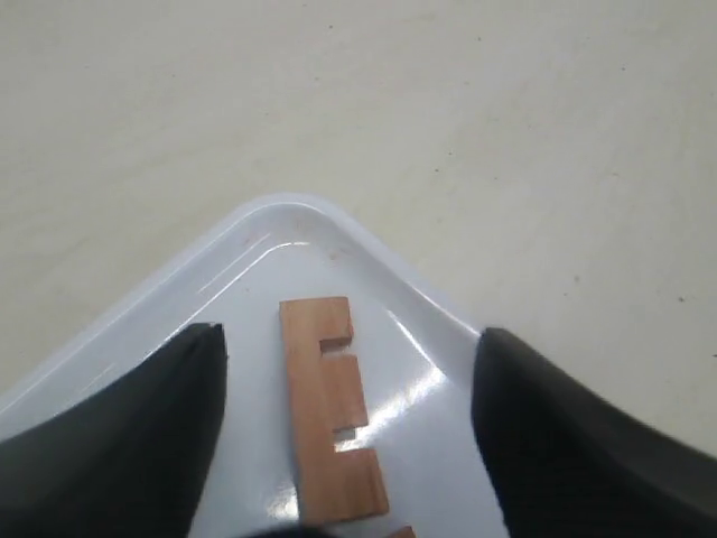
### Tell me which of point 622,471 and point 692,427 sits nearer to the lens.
Point 622,471

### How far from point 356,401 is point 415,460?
27 mm

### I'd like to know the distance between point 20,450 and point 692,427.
211 mm

